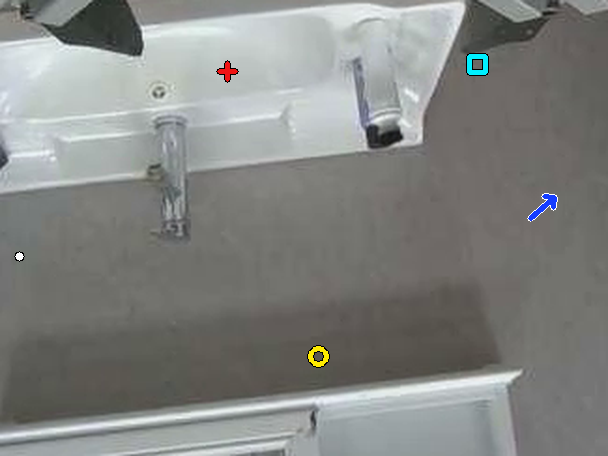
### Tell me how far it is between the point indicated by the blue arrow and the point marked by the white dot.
34.3 inches

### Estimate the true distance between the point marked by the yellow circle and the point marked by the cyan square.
21.7 inches

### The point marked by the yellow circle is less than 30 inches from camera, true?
no

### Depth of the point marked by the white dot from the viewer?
47.4 inches

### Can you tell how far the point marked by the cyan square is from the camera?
47.9 inches

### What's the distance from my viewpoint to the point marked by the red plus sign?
43.0 inches

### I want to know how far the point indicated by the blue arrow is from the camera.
46.4 inches

